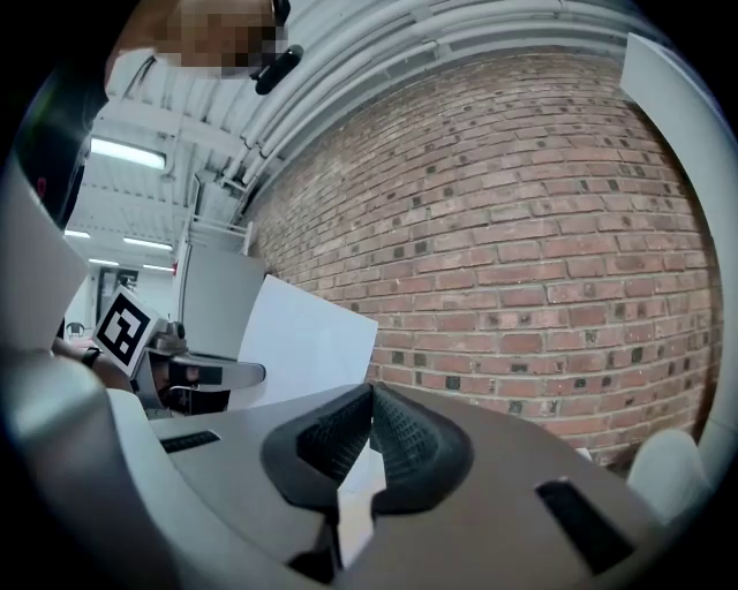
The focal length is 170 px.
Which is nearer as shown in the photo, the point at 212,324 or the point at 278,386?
the point at 278,386

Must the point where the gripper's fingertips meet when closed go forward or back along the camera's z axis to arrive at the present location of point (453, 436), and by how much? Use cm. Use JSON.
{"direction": "back", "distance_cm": 5.8}

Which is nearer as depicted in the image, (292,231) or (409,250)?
(409,250)

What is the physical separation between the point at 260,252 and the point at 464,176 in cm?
167.0

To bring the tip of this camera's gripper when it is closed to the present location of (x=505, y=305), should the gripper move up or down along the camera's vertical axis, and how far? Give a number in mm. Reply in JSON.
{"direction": "up", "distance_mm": 26}

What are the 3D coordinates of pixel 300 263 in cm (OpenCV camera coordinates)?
(-42.0, -19.2, 98.2)

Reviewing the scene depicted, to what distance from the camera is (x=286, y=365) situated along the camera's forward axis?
206 millimetres

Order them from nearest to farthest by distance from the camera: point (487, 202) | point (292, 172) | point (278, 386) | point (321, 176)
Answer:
point (278, 386)
point (487, 202)
point (321, 176)
point (292, 172)

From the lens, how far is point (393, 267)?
2.006 ft

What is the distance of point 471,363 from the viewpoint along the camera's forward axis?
1.428 ft

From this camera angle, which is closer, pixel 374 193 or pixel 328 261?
pixel 374 193

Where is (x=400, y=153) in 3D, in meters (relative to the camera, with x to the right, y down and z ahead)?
(0.129, -0.628, 0.644)

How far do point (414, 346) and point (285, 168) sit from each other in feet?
6.566

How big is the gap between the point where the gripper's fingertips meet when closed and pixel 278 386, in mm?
153

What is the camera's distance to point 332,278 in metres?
0.797

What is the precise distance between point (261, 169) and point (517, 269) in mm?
2195

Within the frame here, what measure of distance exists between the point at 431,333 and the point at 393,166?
702mm

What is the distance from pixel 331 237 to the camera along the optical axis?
0.834m

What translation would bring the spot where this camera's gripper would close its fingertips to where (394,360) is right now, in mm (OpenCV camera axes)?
(87, 167, 466)

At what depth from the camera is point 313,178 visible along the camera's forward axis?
104.8cm

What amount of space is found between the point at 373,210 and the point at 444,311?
50.2cm

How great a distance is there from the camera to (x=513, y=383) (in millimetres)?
361

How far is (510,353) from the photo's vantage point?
0.379m

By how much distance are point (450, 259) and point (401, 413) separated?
0.508 m

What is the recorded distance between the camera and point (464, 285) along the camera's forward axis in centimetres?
47.0

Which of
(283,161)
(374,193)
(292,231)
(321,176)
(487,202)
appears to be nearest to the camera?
(487,202)

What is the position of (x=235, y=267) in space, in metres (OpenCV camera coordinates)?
(-0.897, -0.184, 0.982)
